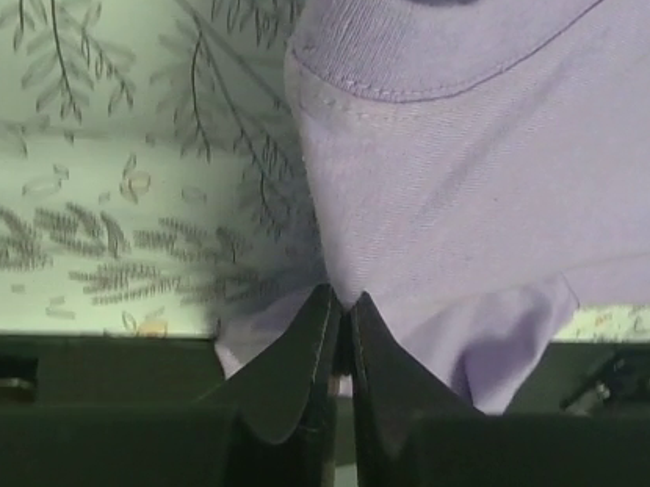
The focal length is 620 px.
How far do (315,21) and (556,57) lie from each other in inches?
3.22

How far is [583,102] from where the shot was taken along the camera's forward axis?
196mm

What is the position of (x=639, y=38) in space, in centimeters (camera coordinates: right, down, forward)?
(9.9, -6.4, 18.6)

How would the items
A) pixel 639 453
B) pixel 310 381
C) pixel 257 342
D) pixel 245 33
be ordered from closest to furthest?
pixel 639 453, pixel 310 381, pixel 245 33, pixel 257 342

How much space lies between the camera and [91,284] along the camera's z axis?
0.605ft

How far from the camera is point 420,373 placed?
0.091 metres

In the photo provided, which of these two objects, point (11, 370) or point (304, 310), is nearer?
point (304, 310)

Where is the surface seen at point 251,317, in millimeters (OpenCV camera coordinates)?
(-27, 27, 228)

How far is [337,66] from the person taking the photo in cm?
13.1

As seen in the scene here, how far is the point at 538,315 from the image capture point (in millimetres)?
298

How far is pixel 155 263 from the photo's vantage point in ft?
0.619

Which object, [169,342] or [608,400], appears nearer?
[169,342]

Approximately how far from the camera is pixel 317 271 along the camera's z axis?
0.739 feet

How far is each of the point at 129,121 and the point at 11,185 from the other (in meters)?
0.032

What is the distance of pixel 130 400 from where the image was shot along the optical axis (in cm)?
23.8

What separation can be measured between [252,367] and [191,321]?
0.129 m

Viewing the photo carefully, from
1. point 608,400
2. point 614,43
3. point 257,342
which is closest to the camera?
point 614,43

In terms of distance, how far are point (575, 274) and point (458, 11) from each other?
0.650ft

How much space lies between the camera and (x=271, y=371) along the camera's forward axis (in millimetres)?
91

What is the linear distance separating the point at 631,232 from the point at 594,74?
0.124 meters

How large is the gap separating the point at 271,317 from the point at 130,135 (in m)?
0.095

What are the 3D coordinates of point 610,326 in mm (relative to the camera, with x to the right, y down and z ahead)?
(190, 55, 402)

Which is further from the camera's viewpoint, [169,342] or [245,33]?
[169,342]
